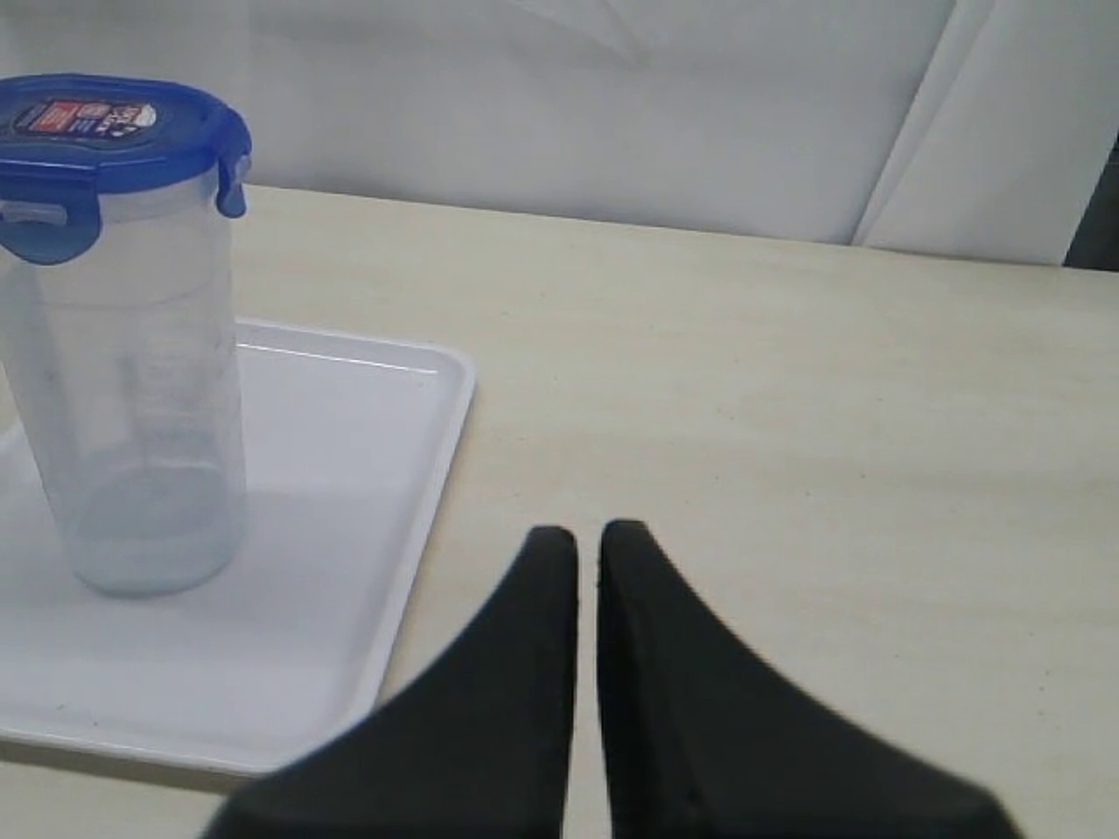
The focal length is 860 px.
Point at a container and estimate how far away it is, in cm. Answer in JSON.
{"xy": [142, 387], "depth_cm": 29.4}
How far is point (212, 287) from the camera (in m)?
0.291
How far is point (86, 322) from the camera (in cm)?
26.9
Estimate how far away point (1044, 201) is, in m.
0.691
